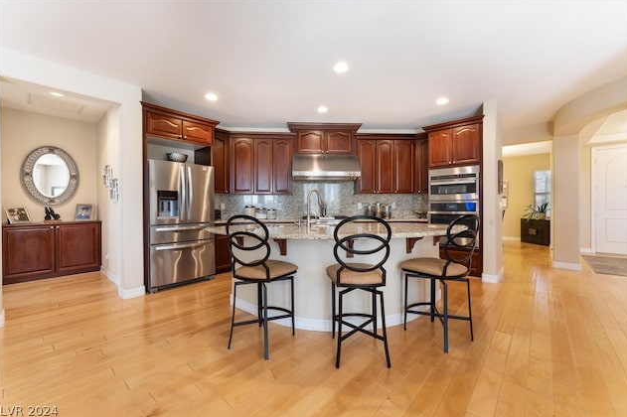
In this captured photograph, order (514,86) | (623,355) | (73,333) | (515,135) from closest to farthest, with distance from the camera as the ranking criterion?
1. (623,355)
2. (73,333)
3. (514,86)
4. (515,135)

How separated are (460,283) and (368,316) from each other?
2.35 meters

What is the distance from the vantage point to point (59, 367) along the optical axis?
193 cm

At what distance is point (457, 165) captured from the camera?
171 inches

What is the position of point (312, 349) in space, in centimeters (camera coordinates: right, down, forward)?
(-1, 112, 214)

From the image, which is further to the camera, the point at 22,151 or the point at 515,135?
the point at 515,135

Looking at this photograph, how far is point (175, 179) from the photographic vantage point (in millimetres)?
3696

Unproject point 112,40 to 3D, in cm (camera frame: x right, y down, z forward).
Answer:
(-178, -150, 240)

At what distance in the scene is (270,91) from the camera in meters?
3.53

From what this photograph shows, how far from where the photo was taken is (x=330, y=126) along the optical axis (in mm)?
5018

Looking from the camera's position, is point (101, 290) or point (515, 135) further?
point (515, 135)

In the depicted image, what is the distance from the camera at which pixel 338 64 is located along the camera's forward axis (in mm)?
2821

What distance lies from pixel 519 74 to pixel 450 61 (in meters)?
1.01

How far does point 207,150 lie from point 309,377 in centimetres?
373

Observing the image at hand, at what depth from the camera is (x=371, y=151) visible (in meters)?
5.24

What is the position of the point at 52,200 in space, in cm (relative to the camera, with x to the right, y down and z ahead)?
(-424, -14, 439)

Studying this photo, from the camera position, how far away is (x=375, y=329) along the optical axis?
6.82 feet

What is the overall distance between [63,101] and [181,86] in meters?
1.80

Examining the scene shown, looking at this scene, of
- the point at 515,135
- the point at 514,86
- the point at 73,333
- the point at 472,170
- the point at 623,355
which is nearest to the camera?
the point at 623,355

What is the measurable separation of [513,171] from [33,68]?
416 inches

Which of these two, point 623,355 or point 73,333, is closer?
point 623,355

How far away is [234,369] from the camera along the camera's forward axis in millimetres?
1890

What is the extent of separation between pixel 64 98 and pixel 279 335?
375 centimetres
